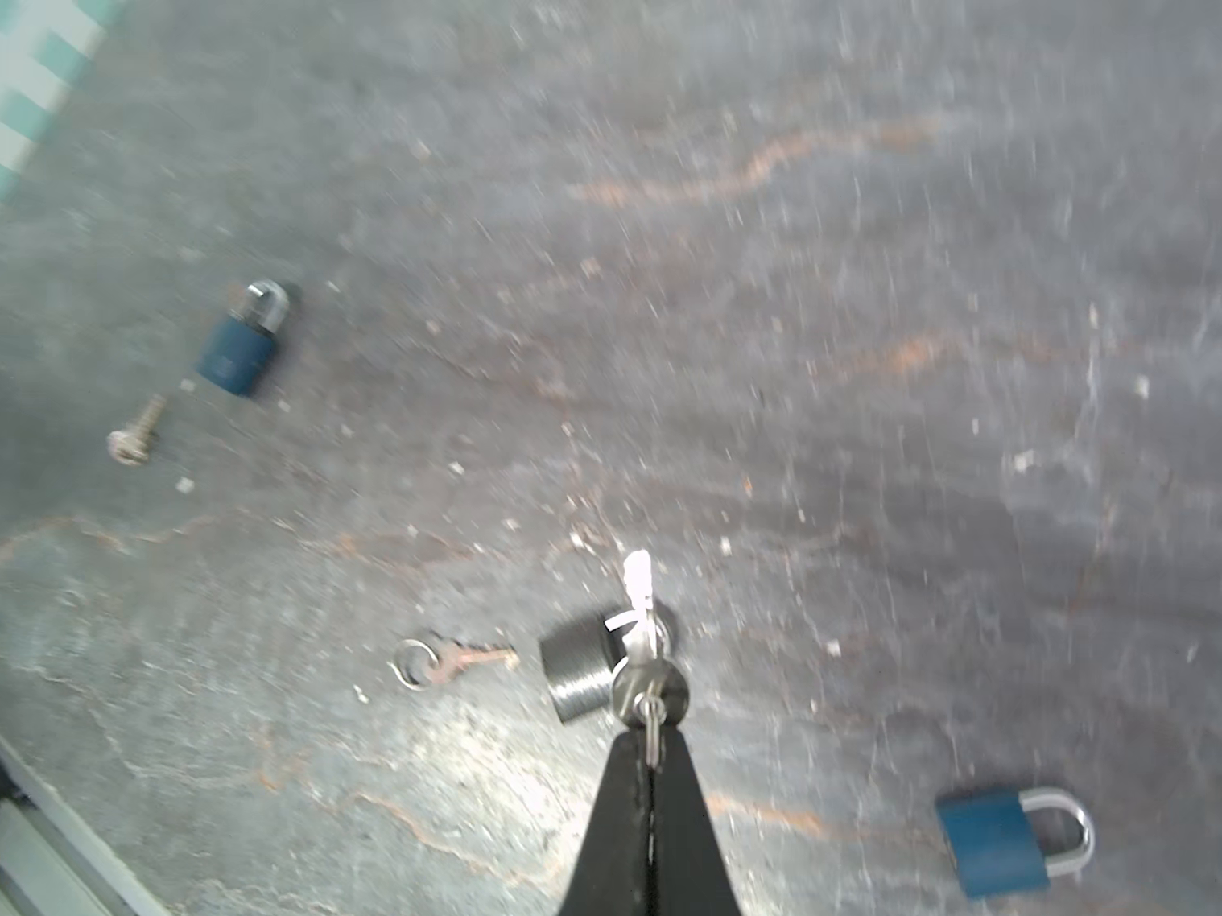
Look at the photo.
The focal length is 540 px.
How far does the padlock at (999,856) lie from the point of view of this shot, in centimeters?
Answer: About 16.5 centimeters.
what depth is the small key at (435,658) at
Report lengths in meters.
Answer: It's roughly 0.237 meters from the lens.
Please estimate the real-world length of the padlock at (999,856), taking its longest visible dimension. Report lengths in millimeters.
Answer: It's about 46 millimeters long.
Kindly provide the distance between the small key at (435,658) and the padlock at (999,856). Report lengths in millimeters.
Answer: Best guess: 216 millimeters.
